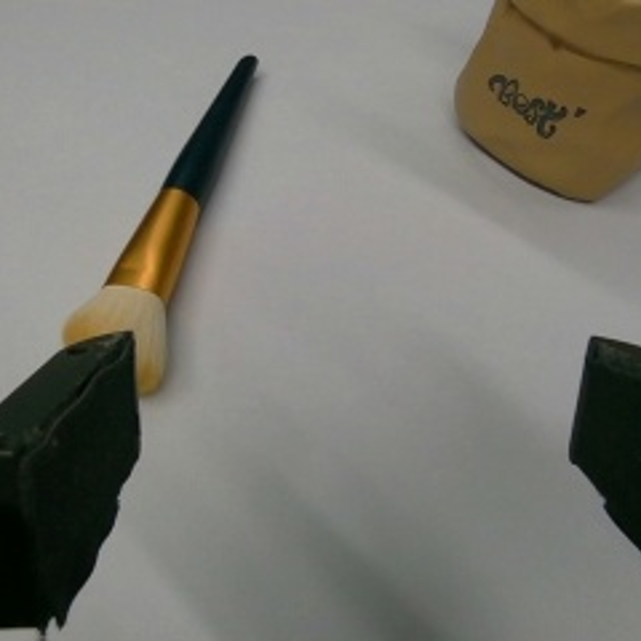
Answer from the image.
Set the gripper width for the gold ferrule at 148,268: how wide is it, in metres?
0.019 metres.

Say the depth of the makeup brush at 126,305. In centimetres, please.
18.3 centimetres.

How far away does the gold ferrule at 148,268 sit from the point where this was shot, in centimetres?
19.5 centimetres.

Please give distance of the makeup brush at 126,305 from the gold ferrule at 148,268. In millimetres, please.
18 millimetres.

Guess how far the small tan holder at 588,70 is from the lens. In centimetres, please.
18.5 centimetres.

